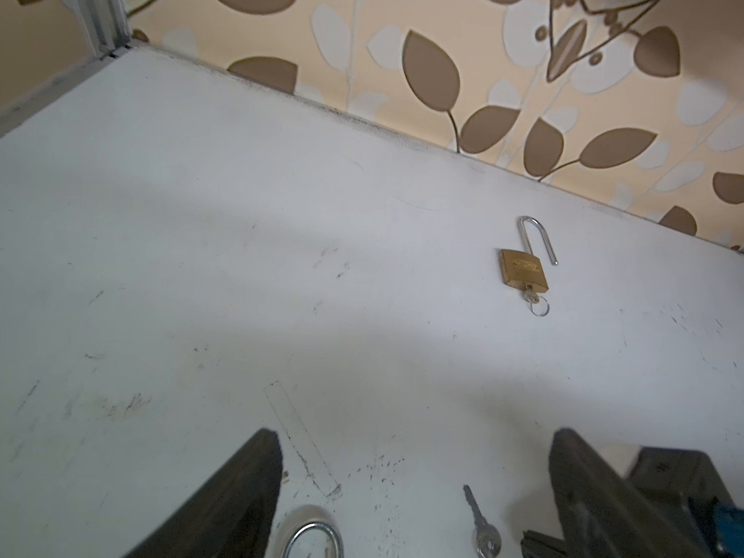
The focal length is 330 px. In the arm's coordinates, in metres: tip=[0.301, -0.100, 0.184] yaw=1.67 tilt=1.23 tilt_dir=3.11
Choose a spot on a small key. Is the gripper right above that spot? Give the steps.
Small key: pixel (486, 534)
Spot straight below the gripper: (320, 527)
Gap right in the image ≈ 0.120 m
Gap up in the image ≈ 0.000 m
Image right, in the arm's axes = (cos(yaw), sin(yaw)) = (cos(1.67), sin(1.67)) = (-0.099, 0.995)
Image up, in the arm's axes = (-sin(yaw), cos(yaw)) = (-0.995, -0.099)
Move = gap right × image right + gap up × image up = 0.120 × (-0.099, 0.995) + 0.000 × (-0.995, -0.099) = (-0.012, 0.119) m
Target = tip + move = (0.301, -0.100) + (-0.012, 0.119) = (0.289, 0.019) m
Distance to move = √((-0.012)² + 0.119²) = 0.120 m
Lined up (within 0.02 m)? 0.120 ≥ 0.02, so no
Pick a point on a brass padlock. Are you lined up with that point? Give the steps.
Brass padlock: pixel (523, 272)
Spot straight below the gripper: (320, 527)
Gap right in the image ≈ 0.193 m
Gap up in the image ≈ 0.232 m
Image right, in the arm's axes = (cos(yaw), sin(yaw)) = (cos(1.67), sin(1.67)) = (-0.099, 0.995)
Image up, in the arm's axes = (-sin(yaw), cos(yaw)) = (-0.995, -0.099)
Move = gap right × image right + gap up × image up = 0.193 × (-0.099, 0.995) + 0.232 × (-0.995, -0.099) = (-0.250, 0.169) m
Target = tip + move = (0.301, -0.100) + (-0.250, 0.169) = (0.051, 0.069) m
Distance to move = √((-0.250)² + 0.169²) = 0.302 m
Lined up (within 0.02 m)? 0.302 ≥ 0.02, so no
